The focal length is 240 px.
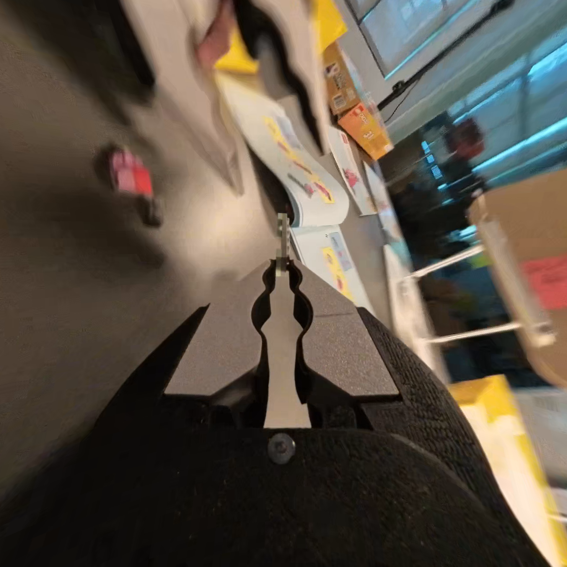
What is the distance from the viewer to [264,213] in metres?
0.228

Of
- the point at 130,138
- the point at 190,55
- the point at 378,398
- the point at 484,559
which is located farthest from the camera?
the point at 130,138

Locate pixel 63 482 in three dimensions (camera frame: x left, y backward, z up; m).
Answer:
(0.078, -0.085, -0.071)

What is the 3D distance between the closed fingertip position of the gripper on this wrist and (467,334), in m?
0.418

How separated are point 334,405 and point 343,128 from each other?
66.6 cm

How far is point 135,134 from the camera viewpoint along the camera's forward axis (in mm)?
156

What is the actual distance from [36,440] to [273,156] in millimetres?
277

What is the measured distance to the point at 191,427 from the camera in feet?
0.189

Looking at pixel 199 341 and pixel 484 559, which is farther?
pixel 199 341

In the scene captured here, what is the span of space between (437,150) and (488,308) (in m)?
2.860

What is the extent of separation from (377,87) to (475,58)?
3.203 feet

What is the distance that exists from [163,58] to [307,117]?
0.258ft

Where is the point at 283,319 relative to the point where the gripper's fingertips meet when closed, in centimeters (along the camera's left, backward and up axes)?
(0.0, -4.5, -4.4)

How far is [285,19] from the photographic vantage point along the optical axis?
0.402ft

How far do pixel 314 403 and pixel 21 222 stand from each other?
0.138m

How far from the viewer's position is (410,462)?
0.048 metres

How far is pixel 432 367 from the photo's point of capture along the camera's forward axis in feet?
1.558

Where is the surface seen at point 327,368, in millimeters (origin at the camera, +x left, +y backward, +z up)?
(-13, -71, -26)

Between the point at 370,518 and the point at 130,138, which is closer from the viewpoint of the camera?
the point at 370,518

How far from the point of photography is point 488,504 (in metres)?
0.045

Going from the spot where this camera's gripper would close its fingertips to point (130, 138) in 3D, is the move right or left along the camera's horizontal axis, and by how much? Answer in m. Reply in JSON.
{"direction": "left", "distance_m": 0.097}

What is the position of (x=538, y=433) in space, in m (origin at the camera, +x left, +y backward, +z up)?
(-2.913, -2.714, -1.710)

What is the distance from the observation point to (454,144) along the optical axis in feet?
10.855

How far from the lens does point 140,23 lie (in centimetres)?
10.5

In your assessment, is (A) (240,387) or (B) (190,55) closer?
(A) (240,387)

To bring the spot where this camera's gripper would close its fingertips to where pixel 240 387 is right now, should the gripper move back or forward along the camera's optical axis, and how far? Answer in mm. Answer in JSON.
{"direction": "back", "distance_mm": 85}

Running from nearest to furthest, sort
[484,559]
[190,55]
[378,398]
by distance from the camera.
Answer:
1. [484,559]
2. [378,398]
3. [190,55]
